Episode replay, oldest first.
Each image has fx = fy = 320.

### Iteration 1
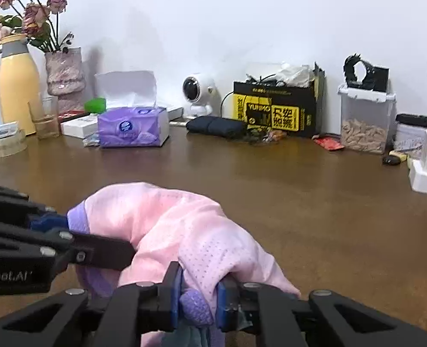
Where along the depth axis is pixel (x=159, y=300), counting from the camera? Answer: 9.2 centimetres.

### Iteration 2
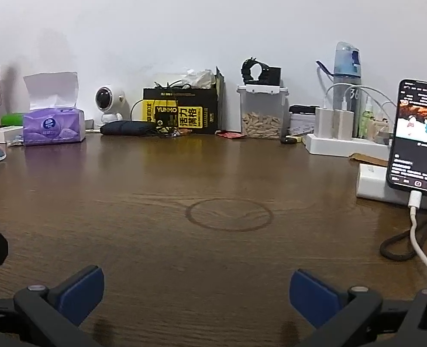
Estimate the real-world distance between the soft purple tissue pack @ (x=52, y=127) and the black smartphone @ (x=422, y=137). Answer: 67.1 centimetres.
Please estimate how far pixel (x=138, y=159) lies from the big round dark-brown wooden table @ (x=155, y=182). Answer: 13.6 centimetres.
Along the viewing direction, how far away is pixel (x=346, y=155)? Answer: 57.8 centimetres.
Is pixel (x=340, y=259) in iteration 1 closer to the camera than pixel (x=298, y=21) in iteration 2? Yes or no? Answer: Yes.
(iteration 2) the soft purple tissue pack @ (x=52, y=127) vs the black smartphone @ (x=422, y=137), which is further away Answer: The soft purple tissue pack.
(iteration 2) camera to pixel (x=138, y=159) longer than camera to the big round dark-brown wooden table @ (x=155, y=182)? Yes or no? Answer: Yes.
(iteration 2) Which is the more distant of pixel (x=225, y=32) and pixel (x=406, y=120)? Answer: Pixel (x=225, y=32).
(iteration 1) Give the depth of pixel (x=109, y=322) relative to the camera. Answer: 6.7 centimetres.
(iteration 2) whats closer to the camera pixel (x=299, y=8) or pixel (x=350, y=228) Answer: Pixel (x=350, y=228).
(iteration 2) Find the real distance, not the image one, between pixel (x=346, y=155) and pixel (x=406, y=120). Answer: 26.1 centimetres.
